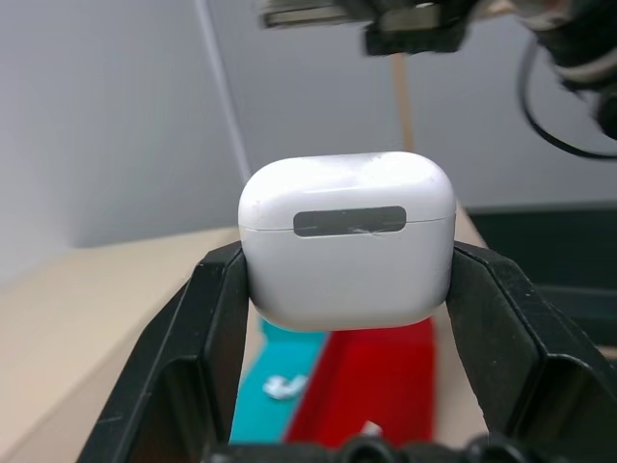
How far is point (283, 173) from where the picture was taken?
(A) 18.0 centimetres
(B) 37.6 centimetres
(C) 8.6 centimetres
(C) 8.6 centimetres

